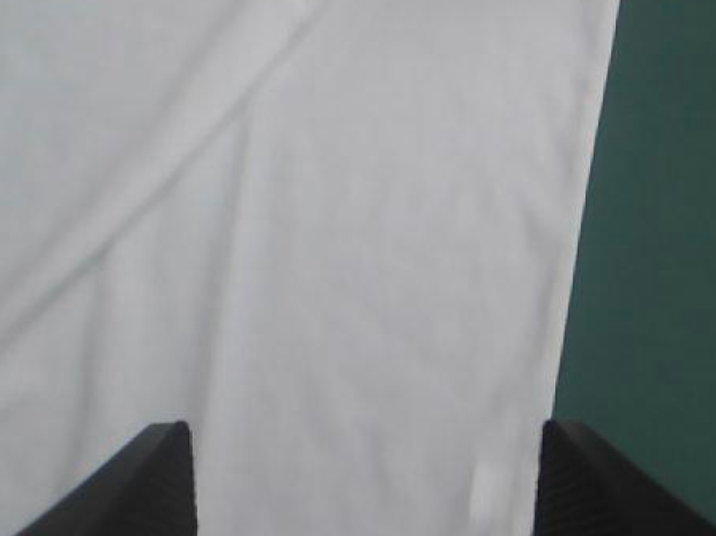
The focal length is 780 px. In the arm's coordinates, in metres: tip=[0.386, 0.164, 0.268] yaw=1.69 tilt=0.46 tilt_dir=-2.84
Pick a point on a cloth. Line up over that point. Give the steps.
Cloth: at (245, 182)
Going straight down, the gripper lands at: (394, 399)
Offset right in the picture ≈ -0.057 m
Offset up in the picture ≈ 0.080 m
Picture right, in the arm's axes = (cos(yaw), sin(yaw)) = (cos(1.69), sin(1.69)) = (-0.119, 0.993)
Picture up, in the arm's axes = (-sin(yaw), cos(yaw)) = (-0.993, -0.119)
Move = offset right · picture right + offset up · picture up = -0.057 · (-0.119, 0.993) + 0.080 · (-0.993, -0.119) = (-0.073, -0.066) m
Target = tip + move = (0.386, 0.164) + (-0.073, -0.066) = (0.313, 0.098) m
Distance to move = √((-0.073)² + (-0.066)²) = 0.098 m
Lined up to begin with (within 0.02 m)? 0.098 ≥ 0.02, so no
